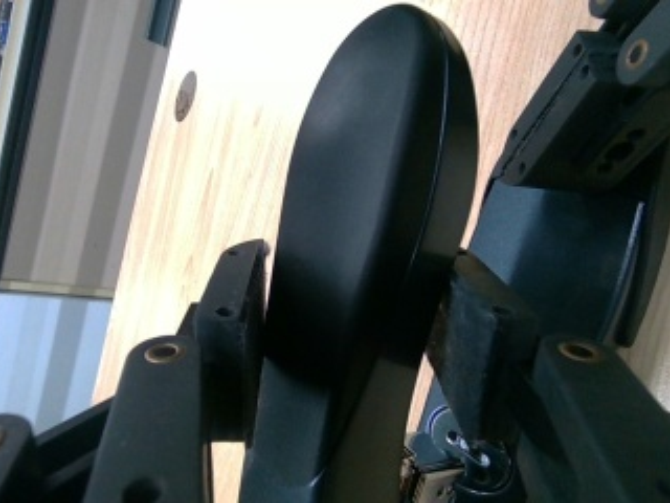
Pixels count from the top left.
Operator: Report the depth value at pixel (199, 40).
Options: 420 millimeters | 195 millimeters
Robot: 420 millimeters
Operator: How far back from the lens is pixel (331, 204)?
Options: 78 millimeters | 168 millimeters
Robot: 78 millimeters
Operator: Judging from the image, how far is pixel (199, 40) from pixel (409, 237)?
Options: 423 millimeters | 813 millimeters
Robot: 423 millimeters
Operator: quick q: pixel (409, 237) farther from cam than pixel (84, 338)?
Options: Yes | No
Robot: No
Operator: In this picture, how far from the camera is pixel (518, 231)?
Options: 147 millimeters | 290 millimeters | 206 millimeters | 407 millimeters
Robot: 147 millimeters
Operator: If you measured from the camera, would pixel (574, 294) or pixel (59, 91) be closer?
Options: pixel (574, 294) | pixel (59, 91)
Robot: pixel (574, 294)
